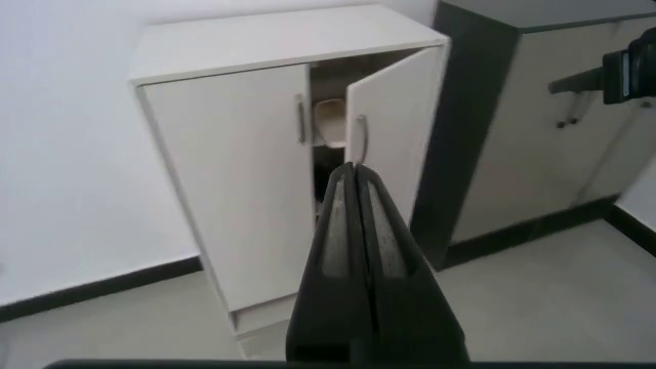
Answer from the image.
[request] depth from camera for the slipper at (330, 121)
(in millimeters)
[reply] 659 mm.
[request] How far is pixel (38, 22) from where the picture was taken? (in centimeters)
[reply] 53.9 cm.
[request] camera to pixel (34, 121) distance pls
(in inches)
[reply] 24.4 in.
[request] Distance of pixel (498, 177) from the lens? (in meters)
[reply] 0.825 m.
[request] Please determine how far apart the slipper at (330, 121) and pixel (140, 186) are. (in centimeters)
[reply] 45.9 cm.
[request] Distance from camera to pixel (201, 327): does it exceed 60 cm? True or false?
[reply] True.
